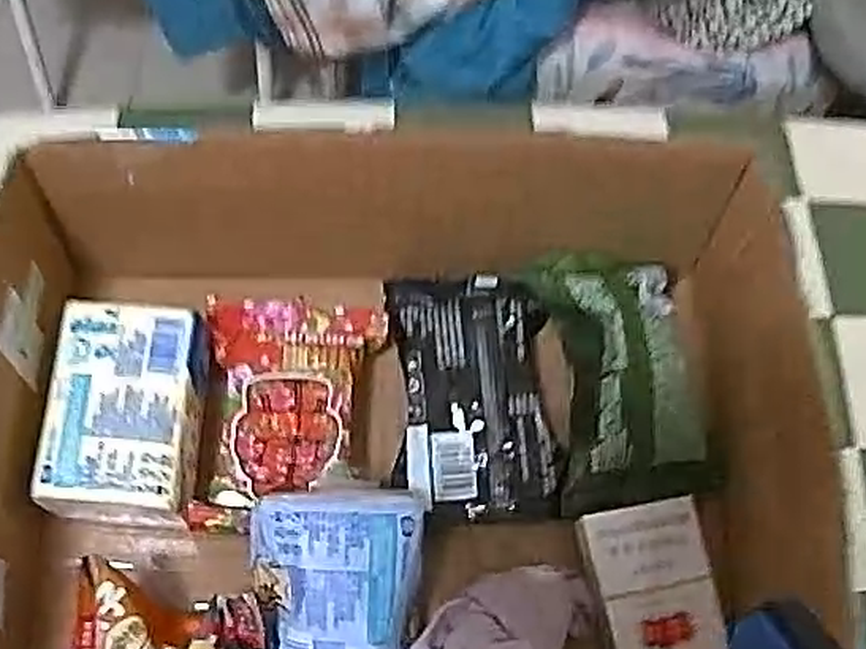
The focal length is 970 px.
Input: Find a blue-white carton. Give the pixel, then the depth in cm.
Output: (117, 409), 39.6 cm
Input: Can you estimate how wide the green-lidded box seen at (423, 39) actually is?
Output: no green-lidded box in view
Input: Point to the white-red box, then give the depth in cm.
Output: (654, 619), 37.9 cm
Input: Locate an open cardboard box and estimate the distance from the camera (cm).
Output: (787, 387), 35.8 cm
